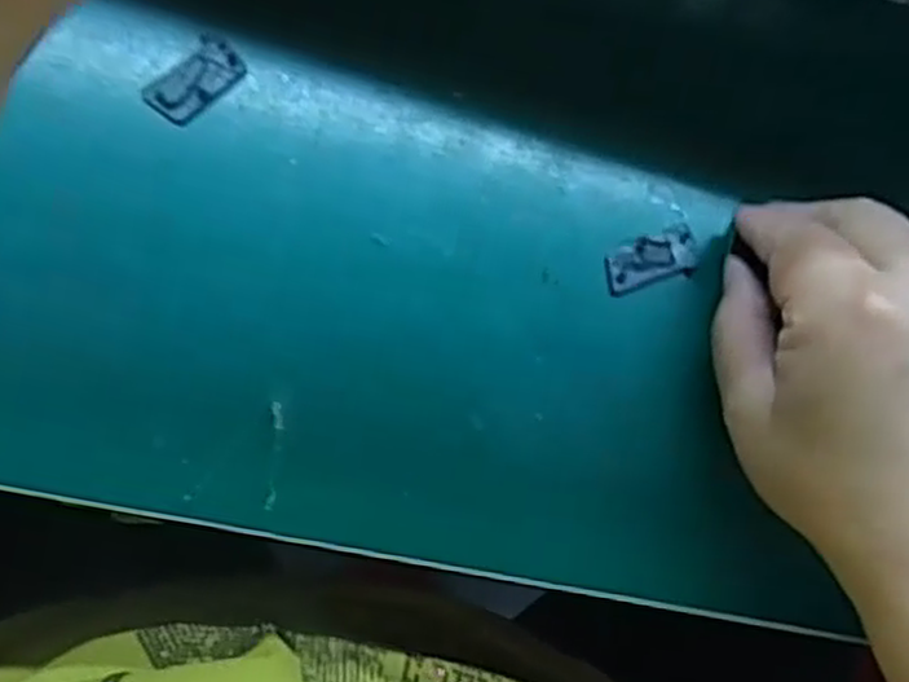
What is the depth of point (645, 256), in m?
0.346
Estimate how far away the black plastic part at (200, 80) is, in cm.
33.6
